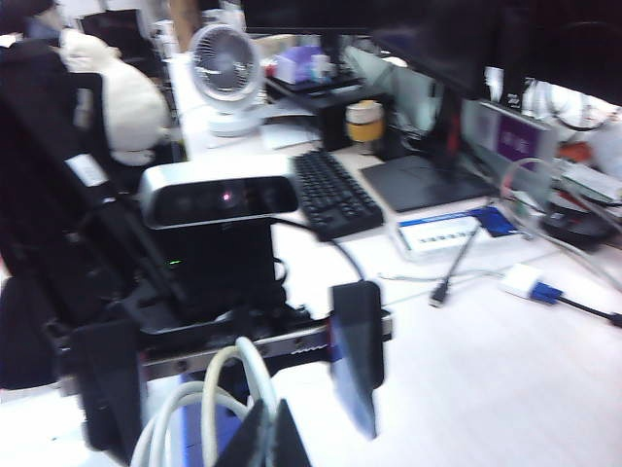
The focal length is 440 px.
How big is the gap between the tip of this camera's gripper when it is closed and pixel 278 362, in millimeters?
154

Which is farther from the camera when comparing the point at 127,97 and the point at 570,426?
the point at 127,97

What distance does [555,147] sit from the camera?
748 mm

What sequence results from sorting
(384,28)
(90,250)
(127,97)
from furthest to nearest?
(127,97) → (384,28) → (90,250)

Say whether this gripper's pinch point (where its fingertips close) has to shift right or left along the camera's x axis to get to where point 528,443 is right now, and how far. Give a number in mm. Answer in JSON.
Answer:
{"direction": "right", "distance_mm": 228}

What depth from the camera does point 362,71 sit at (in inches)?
52.30

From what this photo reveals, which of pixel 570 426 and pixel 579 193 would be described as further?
pixel 579 193

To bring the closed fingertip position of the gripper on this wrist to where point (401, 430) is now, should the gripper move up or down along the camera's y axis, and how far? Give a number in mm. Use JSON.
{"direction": "down", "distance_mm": 180}

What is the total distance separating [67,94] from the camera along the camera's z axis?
138.9cm

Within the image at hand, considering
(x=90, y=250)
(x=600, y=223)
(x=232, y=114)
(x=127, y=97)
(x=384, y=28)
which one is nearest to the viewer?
(x=90, y=250)

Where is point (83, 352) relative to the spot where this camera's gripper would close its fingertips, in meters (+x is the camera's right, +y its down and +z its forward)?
(-0.099, 0.018, 0.109)

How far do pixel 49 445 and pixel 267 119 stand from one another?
3.515ft

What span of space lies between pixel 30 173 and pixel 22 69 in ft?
0.271

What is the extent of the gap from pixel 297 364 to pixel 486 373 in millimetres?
374

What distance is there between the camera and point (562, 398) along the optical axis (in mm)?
499

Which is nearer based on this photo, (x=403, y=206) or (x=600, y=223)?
(x=600, y=223)

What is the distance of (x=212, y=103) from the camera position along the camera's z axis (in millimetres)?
1346

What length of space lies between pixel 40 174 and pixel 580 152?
84.3cm

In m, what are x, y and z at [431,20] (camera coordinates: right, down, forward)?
(0.192, -0.351, 0.740)

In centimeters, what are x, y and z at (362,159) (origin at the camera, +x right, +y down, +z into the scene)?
(11.6, -18.3, 110.6)

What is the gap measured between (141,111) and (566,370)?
190.2 cm

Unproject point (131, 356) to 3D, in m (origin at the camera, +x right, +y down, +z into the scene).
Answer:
(-0.084, 0.057, 0.203)

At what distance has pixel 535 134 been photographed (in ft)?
2.538

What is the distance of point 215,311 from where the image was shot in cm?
24.5

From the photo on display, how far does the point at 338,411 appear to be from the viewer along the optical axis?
0.514 meters

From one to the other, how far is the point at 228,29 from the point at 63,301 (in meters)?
1.034

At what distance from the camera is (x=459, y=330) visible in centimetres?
60.0
